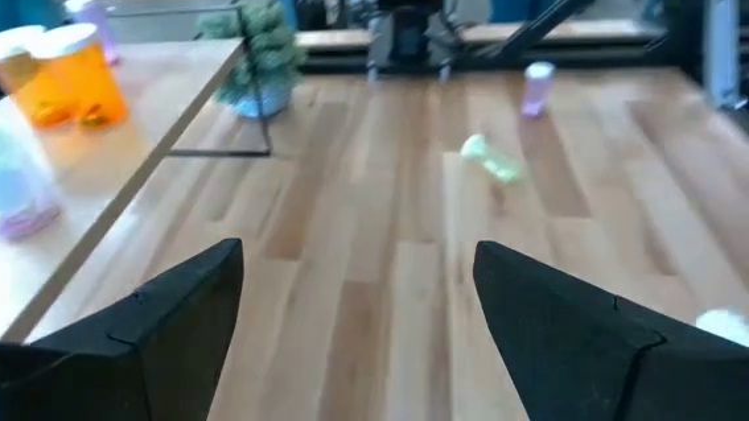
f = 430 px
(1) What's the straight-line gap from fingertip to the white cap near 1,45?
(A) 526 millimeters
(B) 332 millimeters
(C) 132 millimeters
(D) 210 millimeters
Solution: B
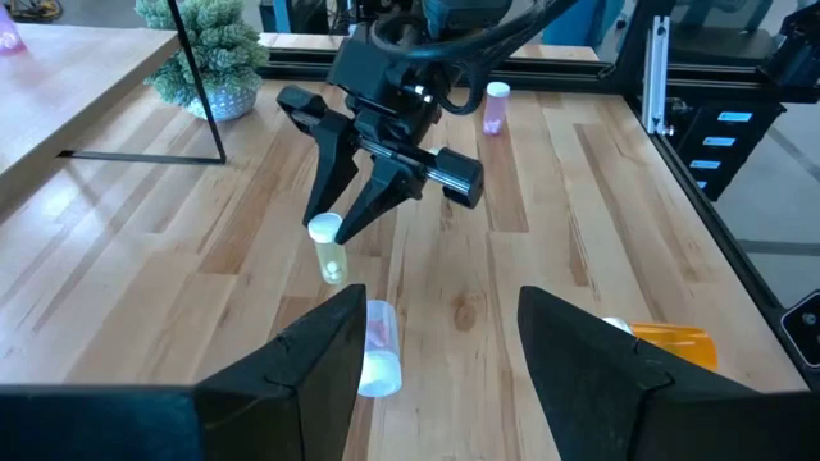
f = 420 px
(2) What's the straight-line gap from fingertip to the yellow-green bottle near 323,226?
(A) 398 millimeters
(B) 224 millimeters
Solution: B
